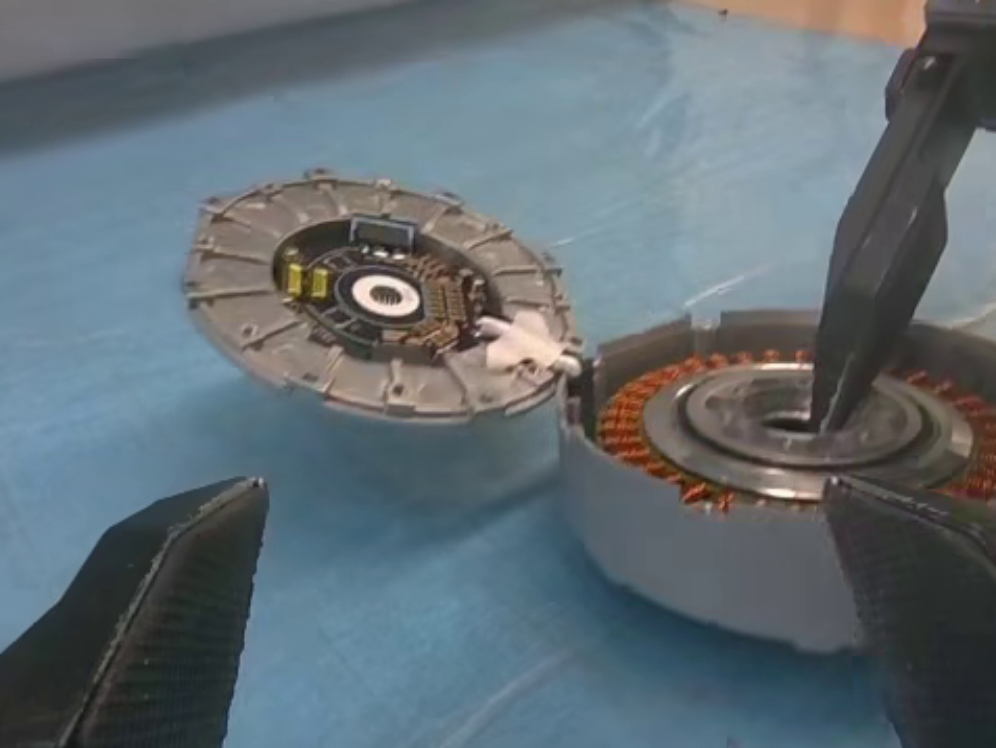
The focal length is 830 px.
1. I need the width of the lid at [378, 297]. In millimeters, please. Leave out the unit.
87
